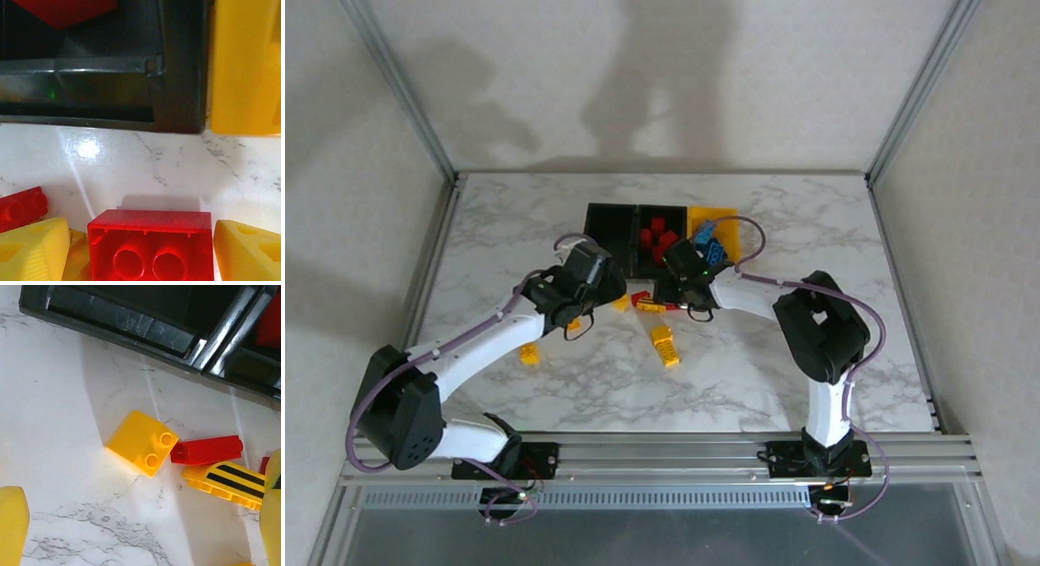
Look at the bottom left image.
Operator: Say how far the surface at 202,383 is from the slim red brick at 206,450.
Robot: The vector from the surface at 202,383 to the slim red brick at 206,450 has a length of 6.1 centimetres.
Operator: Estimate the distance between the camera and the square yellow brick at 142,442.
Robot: The estimated depth of the square yellow brick at 142,442 from the camera is 20.0 centimetres.
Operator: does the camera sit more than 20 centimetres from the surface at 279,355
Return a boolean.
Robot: True
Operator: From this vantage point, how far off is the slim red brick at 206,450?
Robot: The slim red brick at 206,450 has a depth from the camera of 20.8 centimetres.
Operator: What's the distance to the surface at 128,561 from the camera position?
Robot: The surface at 128,561 sits 22.1 centimetres from the camera.
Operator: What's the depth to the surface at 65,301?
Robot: The distance from the camera to the surface at 65,301 comes out to 17.9 centimetres.
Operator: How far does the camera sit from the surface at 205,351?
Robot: The surface at 205,351 is at a depth of 20.0 centimetres.
